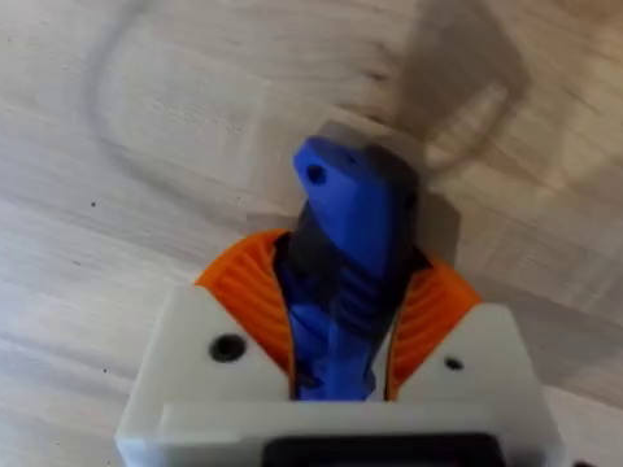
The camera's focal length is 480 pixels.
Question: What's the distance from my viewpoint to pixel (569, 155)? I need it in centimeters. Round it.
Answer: ~17 cm

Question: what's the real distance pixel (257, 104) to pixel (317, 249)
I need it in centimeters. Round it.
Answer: ~6 cm

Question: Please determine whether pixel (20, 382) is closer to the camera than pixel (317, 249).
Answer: Nope

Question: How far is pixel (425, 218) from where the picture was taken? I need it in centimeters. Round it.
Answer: ~19 cm

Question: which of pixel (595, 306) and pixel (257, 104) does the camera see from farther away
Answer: Pixel (595, 306)

